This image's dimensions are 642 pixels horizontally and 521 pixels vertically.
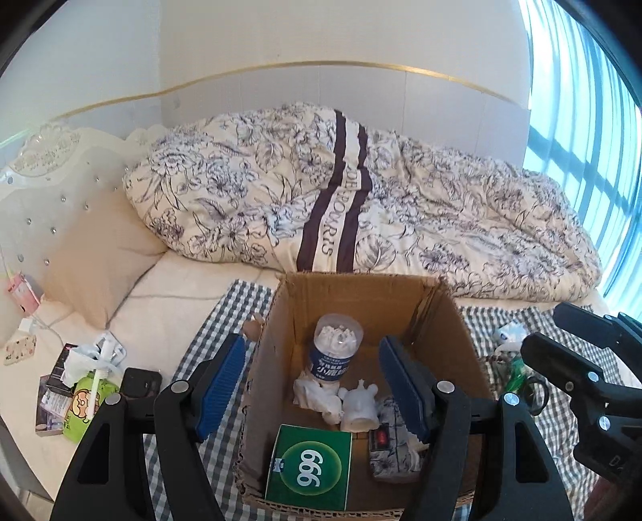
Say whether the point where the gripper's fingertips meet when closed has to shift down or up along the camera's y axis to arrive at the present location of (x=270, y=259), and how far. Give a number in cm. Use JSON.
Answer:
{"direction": "up", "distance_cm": 6.9}

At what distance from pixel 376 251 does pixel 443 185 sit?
0.385 metres

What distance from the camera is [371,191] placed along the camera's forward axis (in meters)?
0.684

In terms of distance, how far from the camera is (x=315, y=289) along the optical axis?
326 millimetres

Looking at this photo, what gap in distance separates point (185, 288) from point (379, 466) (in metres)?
0.517

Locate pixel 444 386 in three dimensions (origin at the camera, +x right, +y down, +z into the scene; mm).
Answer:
(48, 40, 73)

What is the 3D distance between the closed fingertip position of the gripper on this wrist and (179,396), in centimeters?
7.7

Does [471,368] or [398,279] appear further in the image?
[398,279]

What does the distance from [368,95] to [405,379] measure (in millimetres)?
1205

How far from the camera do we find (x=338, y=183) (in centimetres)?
66.8

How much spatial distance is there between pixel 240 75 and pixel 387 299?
1.280m

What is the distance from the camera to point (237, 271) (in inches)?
22.22

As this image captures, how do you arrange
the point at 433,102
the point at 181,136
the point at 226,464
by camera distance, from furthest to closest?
the point at 433,102 > the point at 181,136 > the point at 226,464

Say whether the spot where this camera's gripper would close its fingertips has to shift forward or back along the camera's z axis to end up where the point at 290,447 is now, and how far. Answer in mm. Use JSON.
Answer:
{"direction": "forward", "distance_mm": 72}

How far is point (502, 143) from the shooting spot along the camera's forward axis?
0.845 m

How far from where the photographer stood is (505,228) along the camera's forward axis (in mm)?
564

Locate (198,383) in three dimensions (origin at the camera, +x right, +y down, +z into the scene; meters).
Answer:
(-0.040, 0.039, 0.076)

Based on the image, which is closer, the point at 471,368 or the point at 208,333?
the point at 471,368

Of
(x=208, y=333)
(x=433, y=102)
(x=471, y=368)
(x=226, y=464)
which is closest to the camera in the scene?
(x=471, y=368)

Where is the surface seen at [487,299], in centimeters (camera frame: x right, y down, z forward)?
(41.2, 5.7, 46.8)

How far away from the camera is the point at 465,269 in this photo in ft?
1.506

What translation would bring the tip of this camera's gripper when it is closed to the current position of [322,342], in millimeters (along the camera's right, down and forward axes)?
(15, 54, 184)

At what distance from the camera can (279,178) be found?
0.673 metres

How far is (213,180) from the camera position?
1.944 feet

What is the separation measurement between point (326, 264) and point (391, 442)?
363 mm

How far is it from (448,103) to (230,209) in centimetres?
108.9
